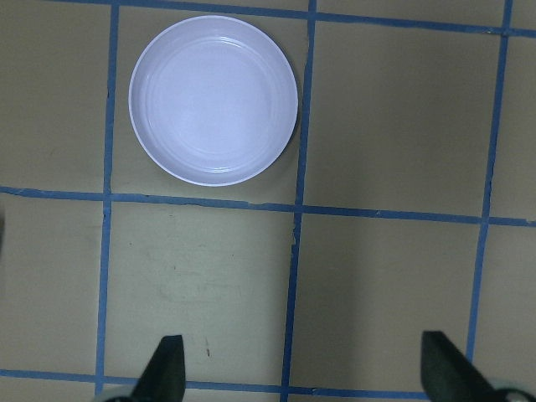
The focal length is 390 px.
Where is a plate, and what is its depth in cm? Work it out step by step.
Location: (213, 94)
Endpoints: (128, 100), (296, 100)
Apparent span = 296 - 128 = 168 px
Actual span ≈ 20.1 cm
Distance from the camera = focal length × actual span / apparent span = 390 × 20.1 / 168 = 46.7 cm
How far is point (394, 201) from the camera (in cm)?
50.1
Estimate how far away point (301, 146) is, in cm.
49.3
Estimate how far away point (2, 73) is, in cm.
48.1
